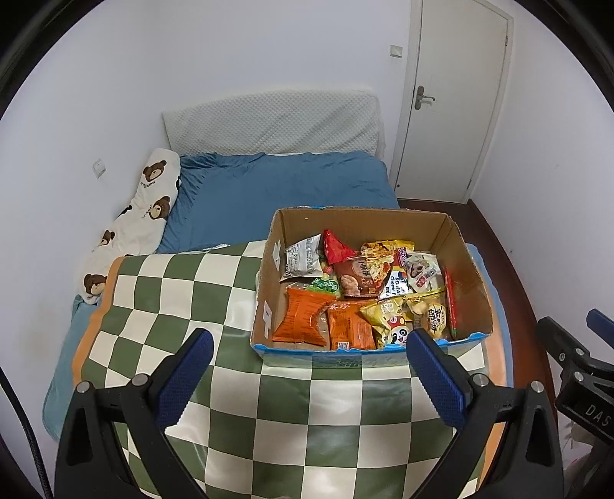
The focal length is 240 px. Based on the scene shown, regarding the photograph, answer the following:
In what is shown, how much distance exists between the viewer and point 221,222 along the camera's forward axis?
3.490ft

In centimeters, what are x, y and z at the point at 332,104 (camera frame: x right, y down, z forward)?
(14.9, -100.0, 126.7)

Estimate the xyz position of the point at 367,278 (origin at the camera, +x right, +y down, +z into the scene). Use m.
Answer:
(0.097, 0.029, 0.387)

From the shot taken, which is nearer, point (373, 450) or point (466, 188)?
point (373, 450)

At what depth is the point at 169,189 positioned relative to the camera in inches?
44.07

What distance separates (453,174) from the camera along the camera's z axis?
1.701 m

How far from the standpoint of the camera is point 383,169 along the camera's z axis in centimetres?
136.1

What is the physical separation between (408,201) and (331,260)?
1.793 meters

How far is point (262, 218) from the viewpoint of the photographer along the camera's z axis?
1076 millimetres

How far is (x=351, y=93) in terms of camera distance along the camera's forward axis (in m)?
1.209

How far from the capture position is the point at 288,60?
3.503ft

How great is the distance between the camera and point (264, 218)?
1080mm

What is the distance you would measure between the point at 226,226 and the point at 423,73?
62.95 inches

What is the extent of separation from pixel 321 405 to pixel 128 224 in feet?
3.942

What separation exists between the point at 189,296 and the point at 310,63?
58.48 inches

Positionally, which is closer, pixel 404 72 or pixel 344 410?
pixel 344 410

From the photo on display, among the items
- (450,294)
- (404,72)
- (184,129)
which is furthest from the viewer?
(184,129)
